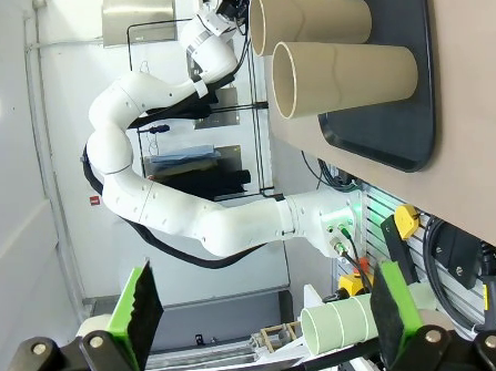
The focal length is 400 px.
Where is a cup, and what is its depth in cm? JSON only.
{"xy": [280, 17], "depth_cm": 47.6}
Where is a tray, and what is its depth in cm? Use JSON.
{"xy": [393, 134], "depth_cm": 51.8}
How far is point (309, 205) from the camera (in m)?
0.967
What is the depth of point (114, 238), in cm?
423.9
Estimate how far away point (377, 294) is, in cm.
12.1
